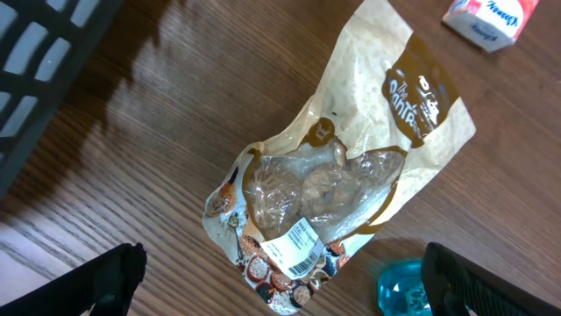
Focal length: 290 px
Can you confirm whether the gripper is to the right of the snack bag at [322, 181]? no
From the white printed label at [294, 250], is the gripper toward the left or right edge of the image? left
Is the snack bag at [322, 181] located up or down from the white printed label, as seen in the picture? up
